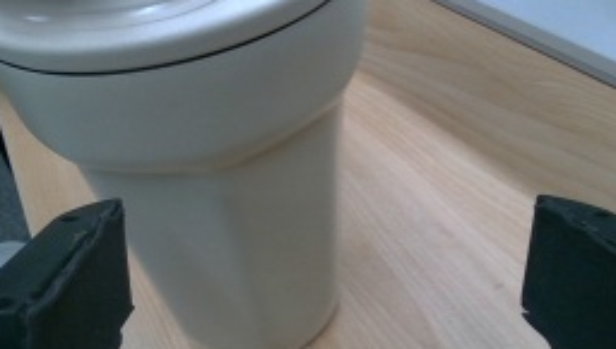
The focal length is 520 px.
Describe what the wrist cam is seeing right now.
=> A large off-white container with a rounded, wider top and a dark seam near its rim stands on a light wood-grain surface. Dark gripper fingers show at the left and right edges, and part of a pale, flat item is visible in the top right corner.
Give me the range from the camera to the lidded cup at 193,126. (Unit: cm) Roughly is fine.
=> approximately 10 centimetres
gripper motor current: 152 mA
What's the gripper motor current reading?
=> 152 mA
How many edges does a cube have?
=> 12 edges
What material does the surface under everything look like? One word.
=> Wood
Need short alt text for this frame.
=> Off-white container between dark gripper fingers
